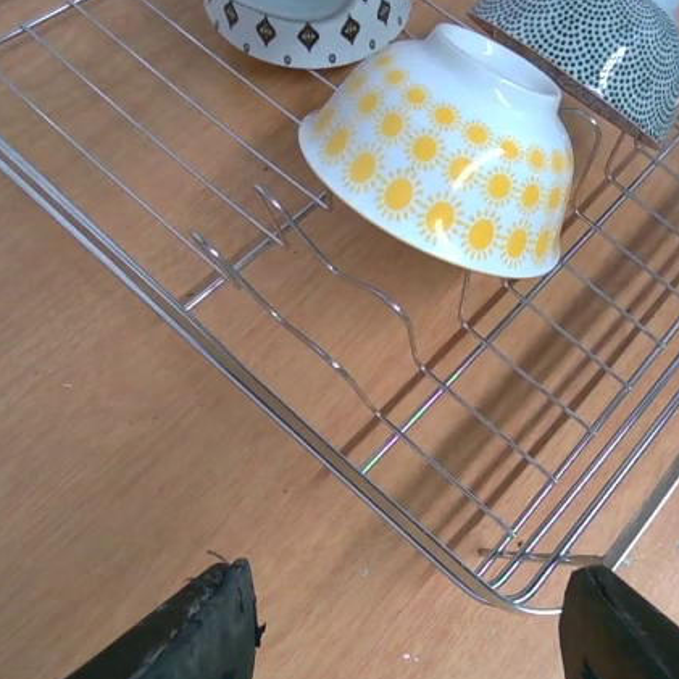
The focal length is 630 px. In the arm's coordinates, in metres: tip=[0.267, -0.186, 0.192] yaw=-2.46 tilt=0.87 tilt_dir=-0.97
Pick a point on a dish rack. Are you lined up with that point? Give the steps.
Dish rack: pixel (497, 444)
Going straight down, the gripper lands at: (364, 634)
Offset right in the image: about 0.061 m
Offset up in the image: about 0.086 m
Image right, in the arm's axes = (cos(yaw), sin(yaw)) = (cos(-2.46), sin(-2.46)) = (-0.777, -0.630)
Image up, in the arm's axes = (-sin(yaw), cos(yaw)) = (0.630, -0.777)
Move = offset right * image right + offset up * image up = 0.061 * (-0.777, -0.630) + 0.086 * (0.630, -0.777) = (0.007, -0.105) m
Target = tip + move = (0.267, -0.186) + (0.007, -0.105) = (0.274, -0.291) m
Distance to move = sqrt(0.007^2 + (-0.105)^2) = 0.105 m
Lined up (within 0.02 m)? 0.105 >= 0.02, so no
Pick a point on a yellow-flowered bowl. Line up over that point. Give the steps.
Yellow-flowered bowl: pixel (439, 139)
Going straight down, the gripper lands at: (364, 634)
Offset right in the image: about 0.015 m
Offset up in the image: about 0.152 m
Image right, in the arm's axes = (cos(yaw), sin(yaw)) = (cos(-2.46), sin(-2.46)) = (-0.777, -0.630)
Image up, in the arm's axes = (-sin(yaw), cos(yaw)) = (0.630, -0.777)
Move = offset right * image right + offset up * image up = 0.015 * (-0.777, -0.630) + 0.152 * (0.630, -0.777) = (0.084, -0.128) m
Target = tip + move = (0.267, -0.186) + (0.084, -0.128) = (0.351, -0.314) m
Distance to move = sqrt(0.084^2 + (-0.128)^2) = 0.153 m
Lined up before moving (within 0.02 m)? 0.153 >= 0.02, so no
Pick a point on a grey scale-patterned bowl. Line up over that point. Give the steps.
Grey scale-patterned bowl: pixel (612, 49)
Going straight down, the gripper lands at: (364, 634)
Offset right in the image: about 0.088 m
Offset up in the image: about 0.218 m
Image right, in the arm's axes = (cos(yaw), sin(yaw)) = (cos(-2.46), sin(-2.46)) = (-0.777, -0.630)
Image up, in the arm's axes = (-sin(yaw), cos(yaw)) = (0.630, -0.777)
Move = offset right * image right + offset up * image up = 0.088 * (-0.777, -0.630) + 0.218 * (0.630, -0.777) = (0.069, -0.225) m
Target = tip + move = (0.267, -0.186) + (0.069, -0.225) = (0.336, -0.411) m
Distance to move = sqrt(0.069^2 + (-0.225)^2) = 0.235 m
Lined up before moving (within 0.02 m)? 0.235 >= 0.02, so no
